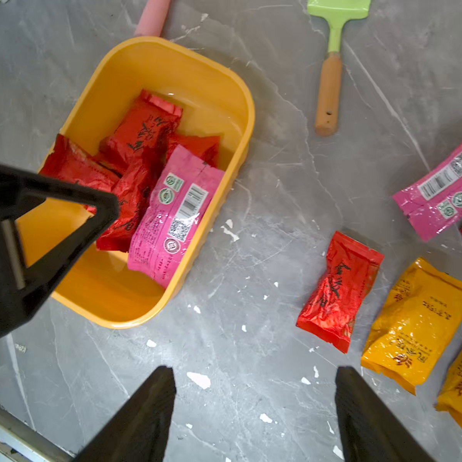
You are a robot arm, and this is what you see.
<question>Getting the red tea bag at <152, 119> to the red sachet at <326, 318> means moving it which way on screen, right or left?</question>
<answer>right</answer>
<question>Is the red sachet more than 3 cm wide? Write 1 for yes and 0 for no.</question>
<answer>1</answer>
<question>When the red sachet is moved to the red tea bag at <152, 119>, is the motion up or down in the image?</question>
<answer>up</answer>
